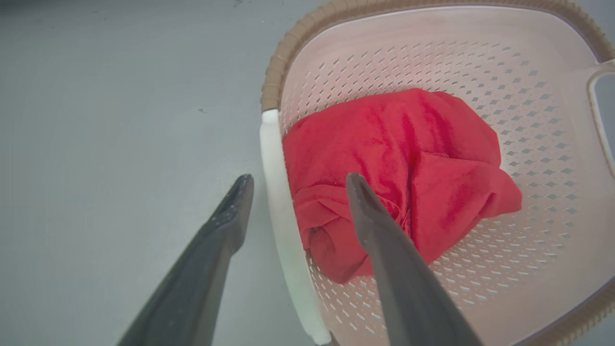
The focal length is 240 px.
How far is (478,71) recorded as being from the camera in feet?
0.866

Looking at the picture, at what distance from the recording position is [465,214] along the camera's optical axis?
24.3 cm

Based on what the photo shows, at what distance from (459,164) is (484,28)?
5.24 inches

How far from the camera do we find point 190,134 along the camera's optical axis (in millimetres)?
289

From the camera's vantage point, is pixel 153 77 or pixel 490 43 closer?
pixel 490 43

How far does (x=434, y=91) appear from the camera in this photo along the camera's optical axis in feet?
0.963

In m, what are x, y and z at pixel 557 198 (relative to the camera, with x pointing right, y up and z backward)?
(0.271, -0.036, -0.242)

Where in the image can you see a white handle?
(276,191)

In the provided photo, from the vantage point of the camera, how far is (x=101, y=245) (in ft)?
0.835

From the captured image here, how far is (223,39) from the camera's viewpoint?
307 mm

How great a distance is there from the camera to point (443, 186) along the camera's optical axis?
0.256 meters

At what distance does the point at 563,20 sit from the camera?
191 millimetres

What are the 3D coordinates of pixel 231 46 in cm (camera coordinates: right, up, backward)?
(-9.8, 15.5, -30.7)

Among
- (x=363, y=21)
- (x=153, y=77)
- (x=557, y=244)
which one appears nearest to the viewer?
(x=363, y=21)

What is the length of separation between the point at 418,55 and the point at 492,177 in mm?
149

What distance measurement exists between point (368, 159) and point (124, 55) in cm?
32.3

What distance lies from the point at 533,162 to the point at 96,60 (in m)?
0.539

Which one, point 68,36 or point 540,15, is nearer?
point 540,15
